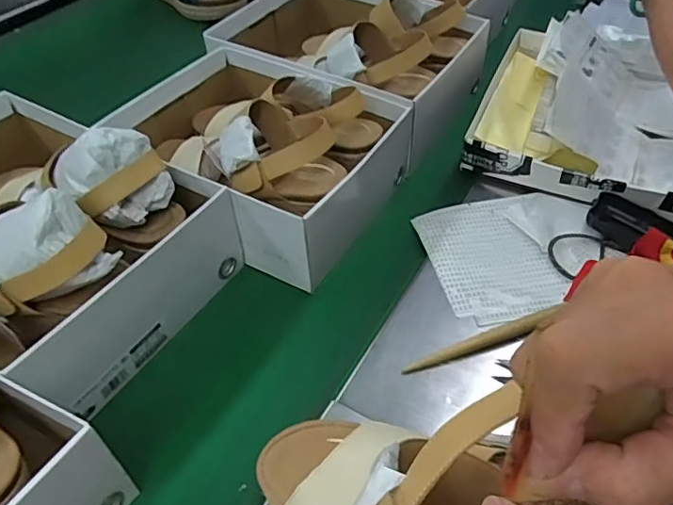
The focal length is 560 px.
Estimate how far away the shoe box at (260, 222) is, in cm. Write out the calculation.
Opposite edges: (125, 104), (318, 285)
True size ≈ 29.9 cm
Apparent size = √((318 - 125)² + (285 - 104)²) = 265 px
Distance = focal length · true size / apparent size = 560 · 29.9 / 265 = 63.2 cm
